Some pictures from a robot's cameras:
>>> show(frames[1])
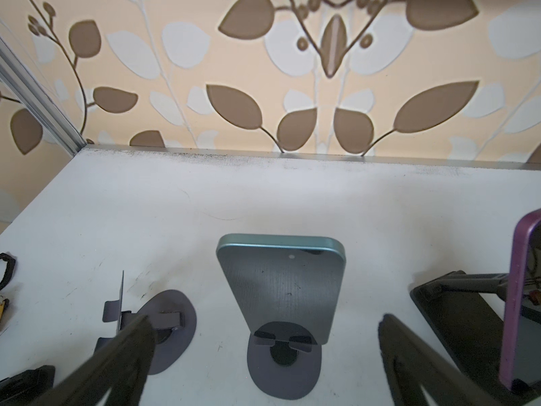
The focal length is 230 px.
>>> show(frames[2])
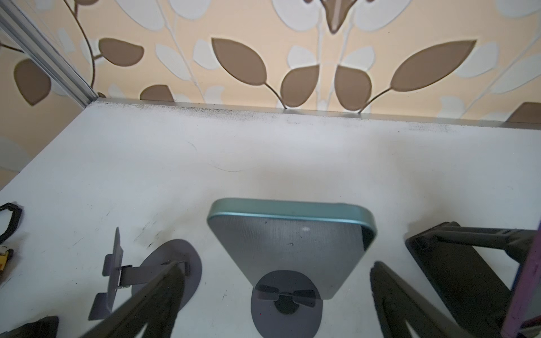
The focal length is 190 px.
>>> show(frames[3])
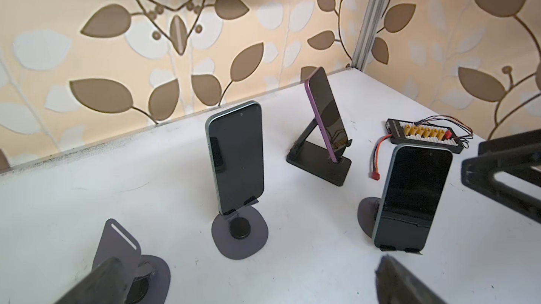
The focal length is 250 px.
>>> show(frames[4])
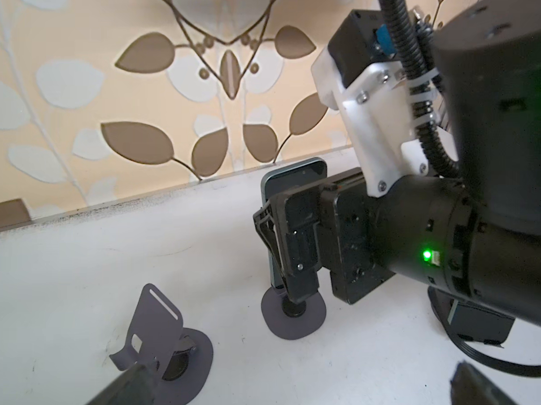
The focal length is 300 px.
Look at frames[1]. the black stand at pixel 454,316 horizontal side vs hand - right
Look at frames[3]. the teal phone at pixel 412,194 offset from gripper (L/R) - 21.4cm to the right
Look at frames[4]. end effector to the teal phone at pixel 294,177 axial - 20.6cm
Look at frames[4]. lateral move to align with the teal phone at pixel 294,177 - 0.6cm to the left
